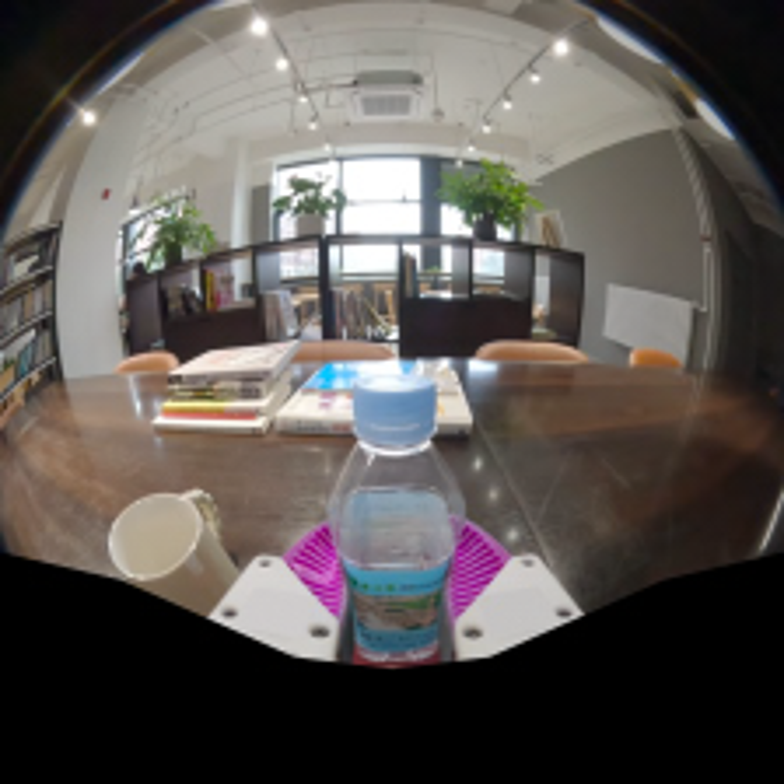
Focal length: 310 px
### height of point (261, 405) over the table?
It's 3.5 cm up.

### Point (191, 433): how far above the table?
Its height is 0.0 cm.

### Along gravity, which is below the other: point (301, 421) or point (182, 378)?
It's point (301, 421).

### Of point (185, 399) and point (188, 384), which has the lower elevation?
It's point (185, 399).

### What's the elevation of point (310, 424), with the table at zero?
It's 2.0 cm up.

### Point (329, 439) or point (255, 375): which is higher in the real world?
It's point (255, 375).

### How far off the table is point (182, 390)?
It's 5.5 cm up.

